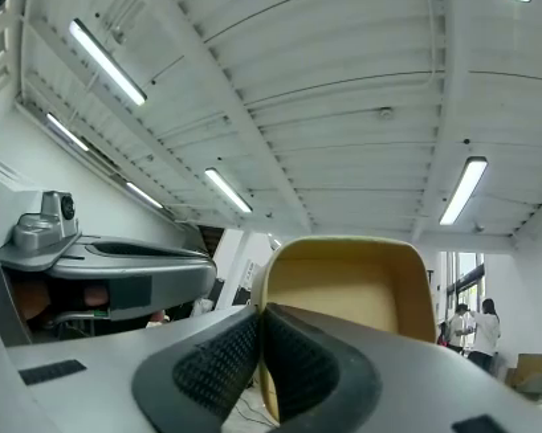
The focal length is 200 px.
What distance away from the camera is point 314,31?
57.31 inches

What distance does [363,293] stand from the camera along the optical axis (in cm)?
16.1

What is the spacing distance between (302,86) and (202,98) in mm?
1449

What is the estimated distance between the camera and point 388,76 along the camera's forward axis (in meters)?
1.591

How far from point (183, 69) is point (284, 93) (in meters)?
1.405

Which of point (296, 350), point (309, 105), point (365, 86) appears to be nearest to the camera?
point (296, 350)

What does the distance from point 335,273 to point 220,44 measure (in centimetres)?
264.5

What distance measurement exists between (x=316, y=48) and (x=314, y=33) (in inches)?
5.92

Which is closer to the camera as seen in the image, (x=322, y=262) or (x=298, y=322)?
(x=298, y=322)

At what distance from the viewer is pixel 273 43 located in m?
1.667

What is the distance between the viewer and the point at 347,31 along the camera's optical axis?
1.362m

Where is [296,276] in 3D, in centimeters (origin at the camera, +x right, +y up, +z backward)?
(2.0, -4.6, -15.2)

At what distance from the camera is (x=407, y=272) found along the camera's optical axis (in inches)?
6.33

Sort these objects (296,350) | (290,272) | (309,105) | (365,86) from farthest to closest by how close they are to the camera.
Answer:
(309,105) > (365,86) > (290,272) > (296,350)

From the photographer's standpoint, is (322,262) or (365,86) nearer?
(322,262)

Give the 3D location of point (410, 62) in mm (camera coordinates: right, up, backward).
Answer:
(1377, 1459, -1405)

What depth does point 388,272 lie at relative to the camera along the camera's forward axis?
6.58 inches

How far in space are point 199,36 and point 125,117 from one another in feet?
7.570

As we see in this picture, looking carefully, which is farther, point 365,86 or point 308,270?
point 365,86

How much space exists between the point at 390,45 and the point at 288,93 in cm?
123.2

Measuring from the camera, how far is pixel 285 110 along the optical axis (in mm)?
2373

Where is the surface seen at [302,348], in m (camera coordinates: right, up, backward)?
(0.014, -0.058, -0.080)

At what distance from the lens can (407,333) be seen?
0.502ft
